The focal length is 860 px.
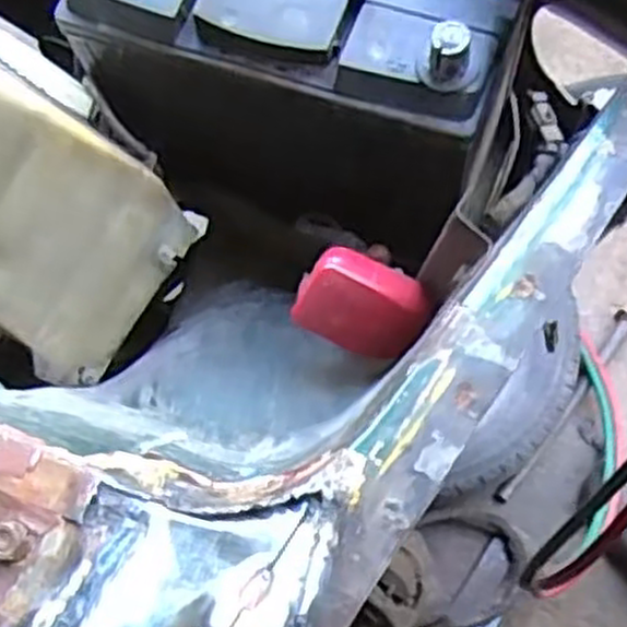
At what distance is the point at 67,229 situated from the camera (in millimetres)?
484

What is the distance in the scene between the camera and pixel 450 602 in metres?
1.24

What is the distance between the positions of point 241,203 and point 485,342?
274mm

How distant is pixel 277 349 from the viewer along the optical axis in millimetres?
505

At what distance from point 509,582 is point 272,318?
0.92m

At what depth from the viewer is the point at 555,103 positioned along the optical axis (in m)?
0.58

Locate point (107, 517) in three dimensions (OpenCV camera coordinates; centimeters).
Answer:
(-8.0, 7.9, 32.5)

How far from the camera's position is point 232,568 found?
0.32 meters

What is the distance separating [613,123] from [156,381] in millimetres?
273

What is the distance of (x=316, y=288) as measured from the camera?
44.5 centimetres

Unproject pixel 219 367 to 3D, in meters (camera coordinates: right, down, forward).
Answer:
(-0.055, 0.031, 0.496)

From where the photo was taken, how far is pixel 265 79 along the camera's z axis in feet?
1.47

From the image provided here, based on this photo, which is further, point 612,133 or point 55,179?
point 55,179

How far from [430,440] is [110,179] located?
0.807 ft

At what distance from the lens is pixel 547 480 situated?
4.447ft

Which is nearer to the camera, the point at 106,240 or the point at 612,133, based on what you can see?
the point at 612,133

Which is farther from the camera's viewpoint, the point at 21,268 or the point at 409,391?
the point at 21,268

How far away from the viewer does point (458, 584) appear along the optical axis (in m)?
1.26

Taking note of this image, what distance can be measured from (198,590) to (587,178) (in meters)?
0.23

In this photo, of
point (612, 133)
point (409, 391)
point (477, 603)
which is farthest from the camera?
point (477, 603)

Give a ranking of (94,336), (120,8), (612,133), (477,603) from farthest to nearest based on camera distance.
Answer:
(477,603) > (94,336) > (120,8) > (612,133)

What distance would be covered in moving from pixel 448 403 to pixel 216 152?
0.930 ft

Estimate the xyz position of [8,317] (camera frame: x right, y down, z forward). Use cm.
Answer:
(-17.5, 0.2, 48.9)
